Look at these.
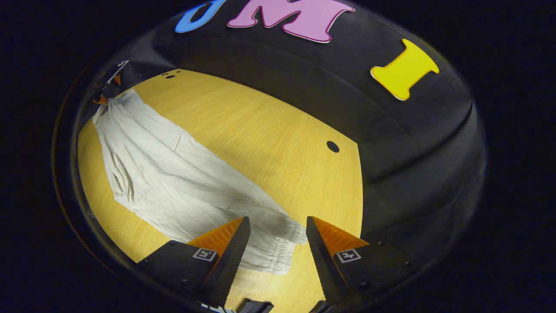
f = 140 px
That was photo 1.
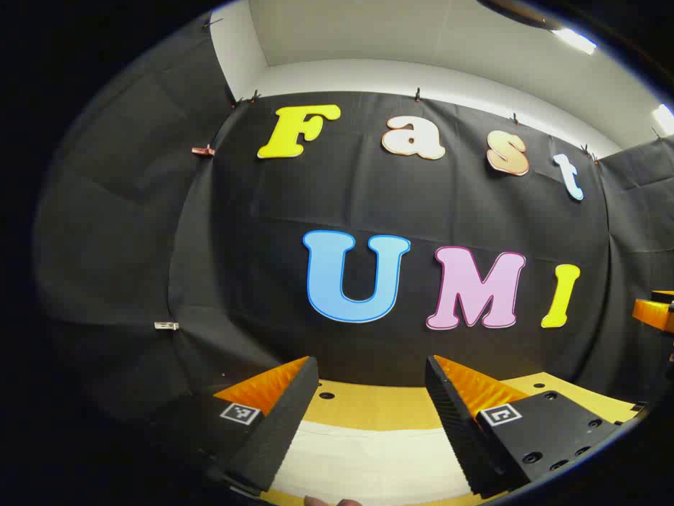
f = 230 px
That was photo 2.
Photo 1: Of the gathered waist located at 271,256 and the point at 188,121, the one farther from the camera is the point at 188,121.
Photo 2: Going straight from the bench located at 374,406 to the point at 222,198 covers 964 mm.
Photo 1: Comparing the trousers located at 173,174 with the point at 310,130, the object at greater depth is the point at 310,130.
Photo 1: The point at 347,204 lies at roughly 348 mm from the camera.
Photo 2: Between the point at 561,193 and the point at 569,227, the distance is 164 mm.
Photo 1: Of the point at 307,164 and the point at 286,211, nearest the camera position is the point at 286,211.
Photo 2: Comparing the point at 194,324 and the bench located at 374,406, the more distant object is the point at 194,324.
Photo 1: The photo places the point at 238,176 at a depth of 264 mm.
